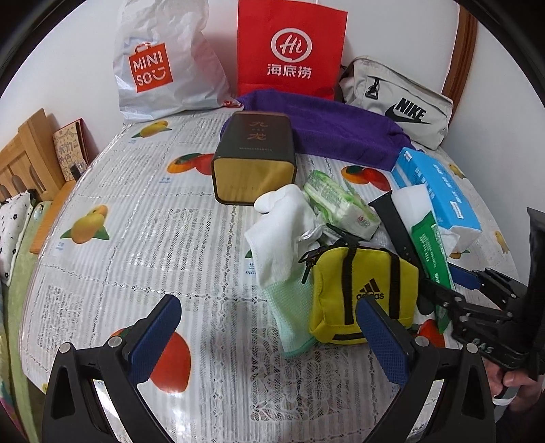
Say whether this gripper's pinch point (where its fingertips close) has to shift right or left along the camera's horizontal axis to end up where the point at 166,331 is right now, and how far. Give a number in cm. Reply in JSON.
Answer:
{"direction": "left", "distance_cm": 5.0}

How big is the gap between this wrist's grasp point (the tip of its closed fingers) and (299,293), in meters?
0.03

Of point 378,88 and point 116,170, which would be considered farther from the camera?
point 378,88

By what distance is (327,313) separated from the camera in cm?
12.9

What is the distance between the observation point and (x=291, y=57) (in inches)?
12.62

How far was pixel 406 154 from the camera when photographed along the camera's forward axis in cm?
24.7

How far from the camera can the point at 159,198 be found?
224mm

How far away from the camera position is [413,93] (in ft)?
1.11

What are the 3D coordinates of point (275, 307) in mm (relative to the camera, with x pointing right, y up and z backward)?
(5, -48, -138)

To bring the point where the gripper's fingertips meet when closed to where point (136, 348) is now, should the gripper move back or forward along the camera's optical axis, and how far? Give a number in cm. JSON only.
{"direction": "back", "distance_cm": 7.0}

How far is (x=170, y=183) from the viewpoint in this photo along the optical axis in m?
0.24

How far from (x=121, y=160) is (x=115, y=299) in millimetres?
246

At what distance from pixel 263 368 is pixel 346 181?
0.24 m

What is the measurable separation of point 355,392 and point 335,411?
0.072 feet

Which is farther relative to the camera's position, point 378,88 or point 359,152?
point 378,88

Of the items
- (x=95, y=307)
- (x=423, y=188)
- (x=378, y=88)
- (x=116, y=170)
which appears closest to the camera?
(x=95, y=307)

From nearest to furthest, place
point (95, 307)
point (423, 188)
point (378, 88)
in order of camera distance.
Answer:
point (95, 307), point (423, 188), point (378, 88)

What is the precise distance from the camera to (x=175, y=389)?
0.12 meters

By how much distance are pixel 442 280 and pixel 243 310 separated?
0.20m

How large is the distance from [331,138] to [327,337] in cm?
26.0

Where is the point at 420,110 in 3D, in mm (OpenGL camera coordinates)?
(385, 321, -352)

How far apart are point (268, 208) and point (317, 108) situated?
0.34 meters

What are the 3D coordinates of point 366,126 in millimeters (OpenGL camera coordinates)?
(221, 249, -390)

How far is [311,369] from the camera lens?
13.3 centimetres

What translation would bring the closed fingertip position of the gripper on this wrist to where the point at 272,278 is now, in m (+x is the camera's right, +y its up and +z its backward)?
(0.003, 0.006, -0.009)

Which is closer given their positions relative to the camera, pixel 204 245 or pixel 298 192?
pixel 298 192

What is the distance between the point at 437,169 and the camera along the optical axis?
8.71 inches
